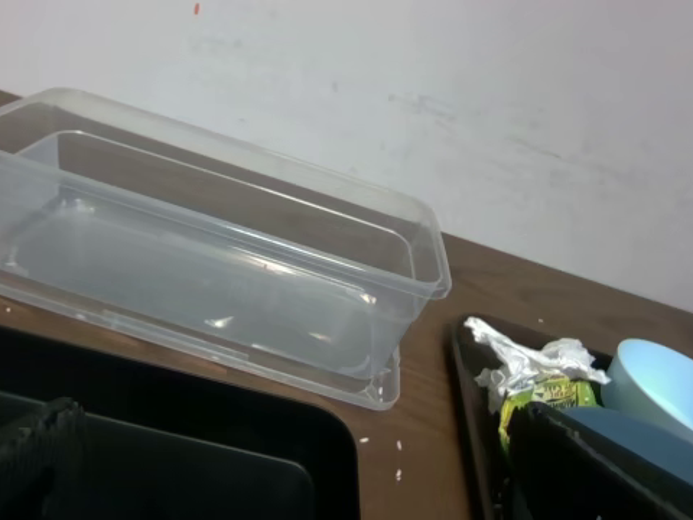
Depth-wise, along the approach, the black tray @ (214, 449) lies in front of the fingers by 12.0 centimetres.
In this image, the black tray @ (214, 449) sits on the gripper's left.
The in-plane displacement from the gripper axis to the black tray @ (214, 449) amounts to 4.8 centimetres left and 14.0 centimetres down.
